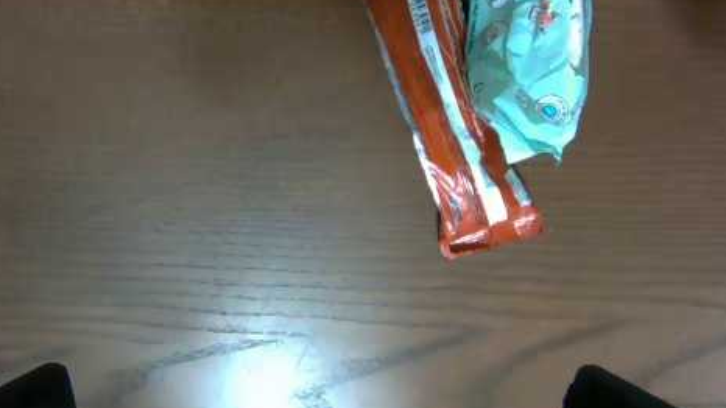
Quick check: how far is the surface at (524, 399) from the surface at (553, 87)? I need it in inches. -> Around 7 inches.
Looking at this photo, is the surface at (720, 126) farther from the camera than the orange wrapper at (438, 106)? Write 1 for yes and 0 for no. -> 1
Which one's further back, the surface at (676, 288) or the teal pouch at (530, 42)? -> The surface at (676, 288), it's more distant.
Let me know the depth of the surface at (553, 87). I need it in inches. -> Somewhere near 9 inches.
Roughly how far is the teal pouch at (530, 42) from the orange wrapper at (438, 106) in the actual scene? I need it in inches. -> 2 inches or so.
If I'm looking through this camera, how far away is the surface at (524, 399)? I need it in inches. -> Approximately 12 inches.
